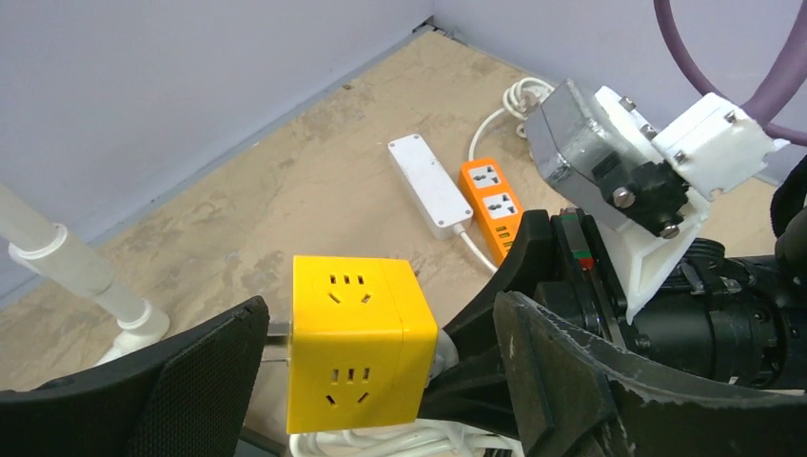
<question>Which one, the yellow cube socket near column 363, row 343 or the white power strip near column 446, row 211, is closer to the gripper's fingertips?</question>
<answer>the yellow cube socket</answer>
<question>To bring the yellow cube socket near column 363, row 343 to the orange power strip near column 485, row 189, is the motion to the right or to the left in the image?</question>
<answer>right</answer>
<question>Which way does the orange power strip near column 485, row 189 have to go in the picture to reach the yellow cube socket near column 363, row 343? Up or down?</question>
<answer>down</answer>
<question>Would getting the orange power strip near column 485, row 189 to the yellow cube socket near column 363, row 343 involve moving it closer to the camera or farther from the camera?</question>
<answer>closer</answer>
